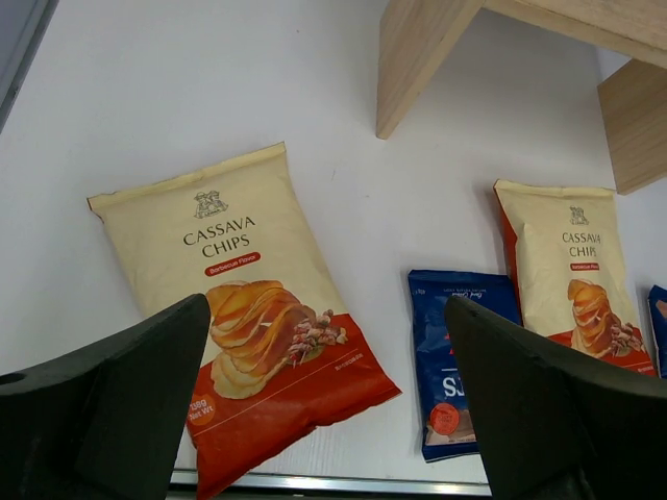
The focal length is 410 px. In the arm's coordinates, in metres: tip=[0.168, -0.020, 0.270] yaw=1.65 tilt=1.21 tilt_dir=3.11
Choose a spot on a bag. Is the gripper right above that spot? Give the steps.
Bag: at (290, 367)
Spot straight below the gripper: (264, 355)
Error right in the picture ≈ 0.024 m
Error up in the picture ≈ -0.009 m
Picture right, in the arm's axes = (cos(yaw), sin(yaw)) = (cos(1.65), sin(1.65)) = (-0.079, 0.997)
Picture up, in the arm's axes = (-sin(yaw), cos(yaw)) = (-0.997, -0.079)
Move = error right × picture right + error up × picture up = 0.024 × (-0.079, 0.997) + (-0.009) × (-0.997, -0.079) = (0.007, 0.025) m
Goal = tip + move = (0.168, -0.020) + (0.007, 0.025) = (0.175, 0.005) m
Distance to move = √(0.007² + 0.025²) = 0.026 m
Lined up (within 0.02 m)? 0.026 ≥ 0.02, so no
